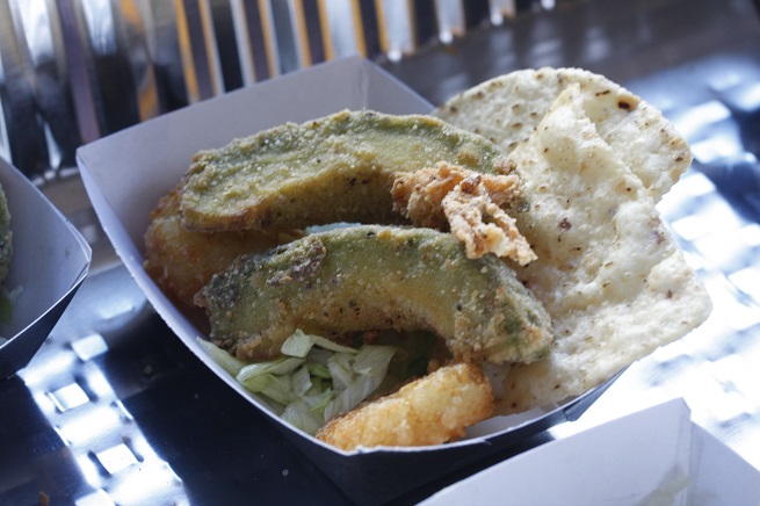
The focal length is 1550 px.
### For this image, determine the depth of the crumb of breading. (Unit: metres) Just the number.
0.409

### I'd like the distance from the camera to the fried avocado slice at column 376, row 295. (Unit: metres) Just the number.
0.413

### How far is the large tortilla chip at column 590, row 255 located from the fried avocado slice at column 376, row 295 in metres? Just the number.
0.059

